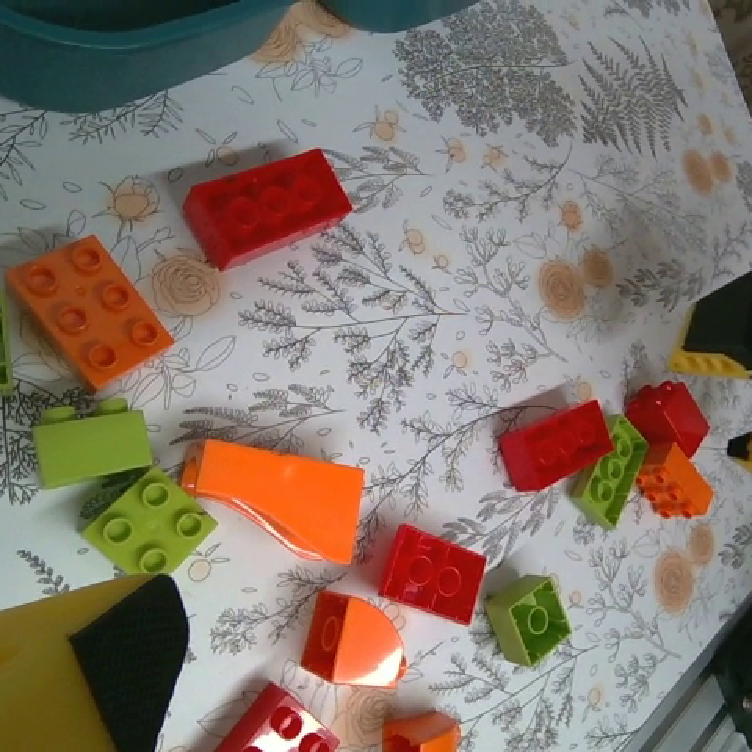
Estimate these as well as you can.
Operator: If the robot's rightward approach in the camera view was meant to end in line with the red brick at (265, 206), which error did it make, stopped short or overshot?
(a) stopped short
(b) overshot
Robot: b
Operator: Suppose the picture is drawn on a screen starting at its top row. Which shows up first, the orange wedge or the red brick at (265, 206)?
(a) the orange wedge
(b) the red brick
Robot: b
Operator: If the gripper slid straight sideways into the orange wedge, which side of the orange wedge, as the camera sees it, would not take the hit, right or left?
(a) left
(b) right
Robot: a
